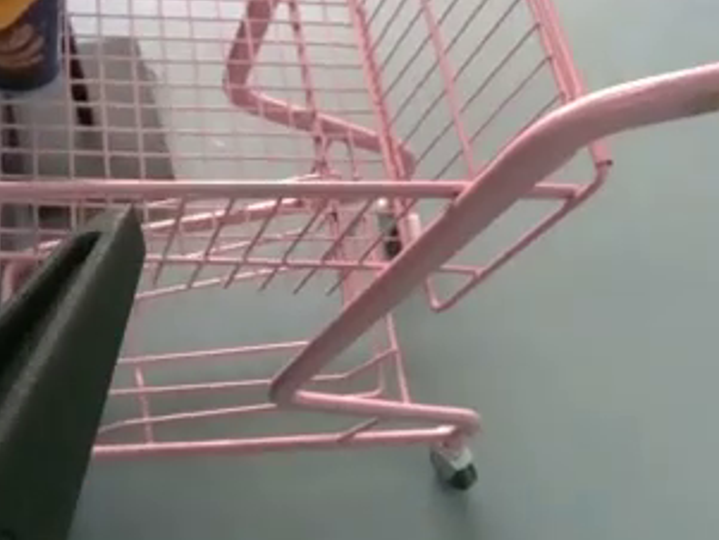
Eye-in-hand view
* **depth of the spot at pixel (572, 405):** 121 cm
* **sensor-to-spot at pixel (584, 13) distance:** 162 cm
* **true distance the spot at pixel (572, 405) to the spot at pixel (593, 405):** 4 cm
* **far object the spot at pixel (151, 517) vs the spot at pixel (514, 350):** the spot at pixel (514, 350)
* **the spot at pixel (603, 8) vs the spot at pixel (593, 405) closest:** the spot at pixel (593, 405)
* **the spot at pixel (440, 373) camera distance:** 120 cm
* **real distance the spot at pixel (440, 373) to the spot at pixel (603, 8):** 92 cm
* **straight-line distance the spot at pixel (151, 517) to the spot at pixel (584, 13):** 127 cm
